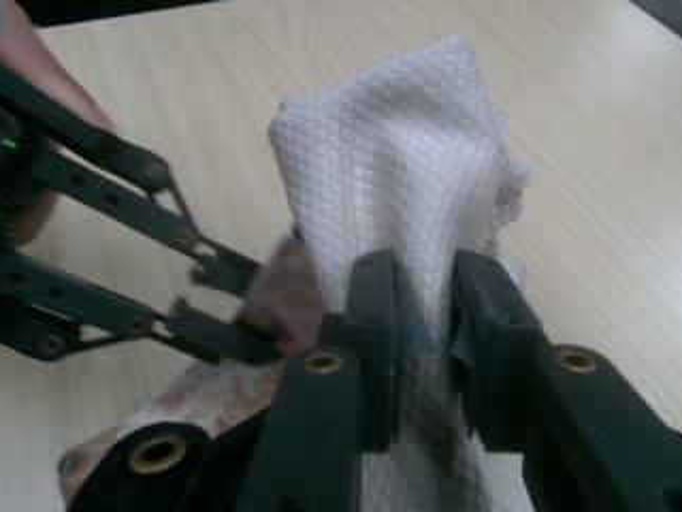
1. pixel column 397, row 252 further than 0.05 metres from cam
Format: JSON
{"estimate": true}
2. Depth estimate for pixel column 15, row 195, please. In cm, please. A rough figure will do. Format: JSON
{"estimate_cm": 14}
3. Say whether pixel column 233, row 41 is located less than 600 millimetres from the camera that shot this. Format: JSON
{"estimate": true}
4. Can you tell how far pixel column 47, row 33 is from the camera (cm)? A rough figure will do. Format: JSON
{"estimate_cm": 36}
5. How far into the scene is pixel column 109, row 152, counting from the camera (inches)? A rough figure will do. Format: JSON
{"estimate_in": 6}
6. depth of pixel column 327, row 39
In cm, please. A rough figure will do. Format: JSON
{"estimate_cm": 37}
